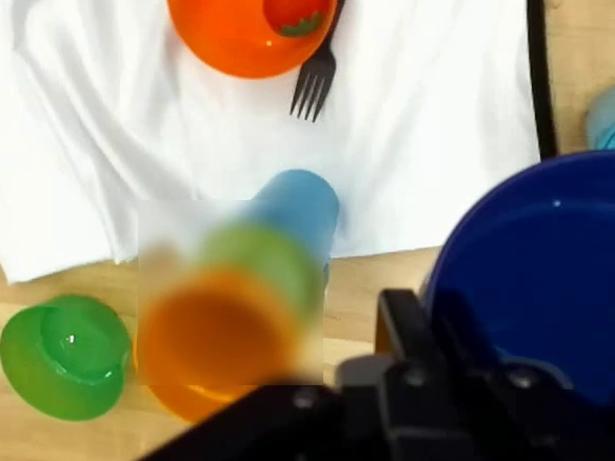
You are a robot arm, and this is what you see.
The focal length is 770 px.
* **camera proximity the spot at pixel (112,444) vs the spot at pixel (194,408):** the spot at pixel (194,408)
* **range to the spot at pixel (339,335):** 66.2cm
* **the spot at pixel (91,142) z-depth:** 62.4cm
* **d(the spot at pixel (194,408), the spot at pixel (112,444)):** 37.2cm
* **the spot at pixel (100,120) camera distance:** 61.8cm
